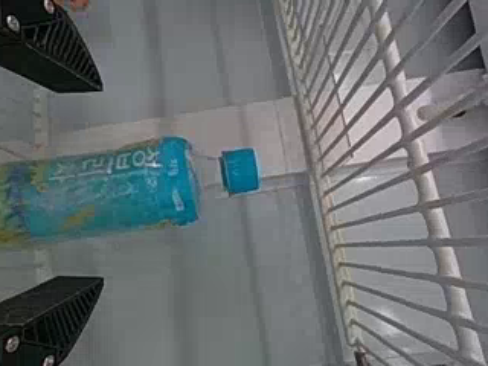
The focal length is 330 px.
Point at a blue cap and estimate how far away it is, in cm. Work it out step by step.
Location: (241, 170)
Edge pixels: (237, 148), (243, 192)
Size in the image = sqrt((243 - 237)^2 + (192 - 148)^2) = 44 px
Actual size: about 3.1 cm
Distance from the camera = focal length * actual size / size in the image = 330 * 3.1 / 44 = 23.2 cm
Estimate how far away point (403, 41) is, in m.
0.369
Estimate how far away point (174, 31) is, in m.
0.396
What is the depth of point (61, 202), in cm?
21.1
